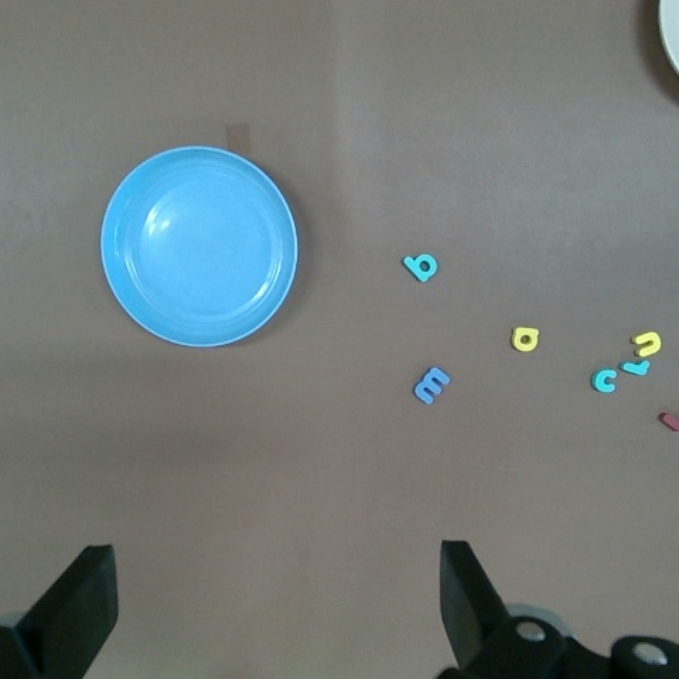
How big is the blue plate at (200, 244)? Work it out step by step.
Actual span ≈ 19.7 cm
Opposite edges: (199, 147), (199, 345)
Apparent span = 345 - 147 = 198 px
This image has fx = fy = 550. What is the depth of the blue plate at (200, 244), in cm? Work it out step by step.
Depth = focal length * actual span / apparent span = 550 * 19.7 / 198 = 54.7 cm
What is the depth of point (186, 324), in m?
0.57
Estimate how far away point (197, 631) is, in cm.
64.5
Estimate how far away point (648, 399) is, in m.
0.58
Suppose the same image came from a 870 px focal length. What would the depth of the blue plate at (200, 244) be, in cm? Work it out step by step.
Depth = focal length * actual span / apparent span = 870 * 19.7 / 198 = 86.6 cm
